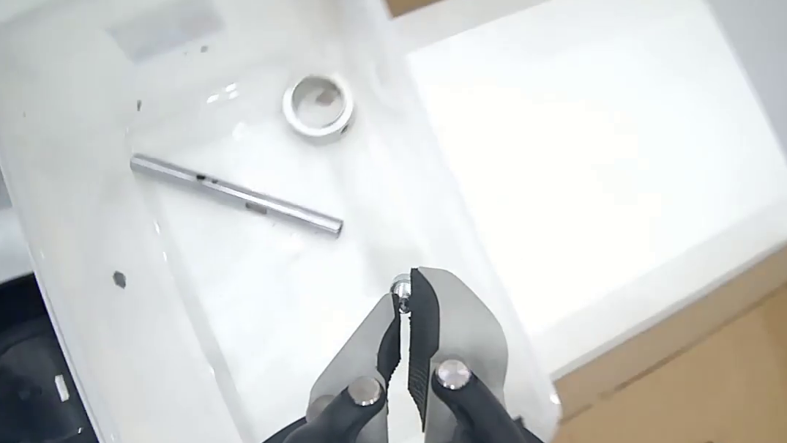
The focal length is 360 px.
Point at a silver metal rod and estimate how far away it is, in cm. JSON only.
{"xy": [200, 182], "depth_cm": 24.4}
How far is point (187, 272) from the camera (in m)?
0.246
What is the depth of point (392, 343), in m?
0.109
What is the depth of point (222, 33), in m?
0.226
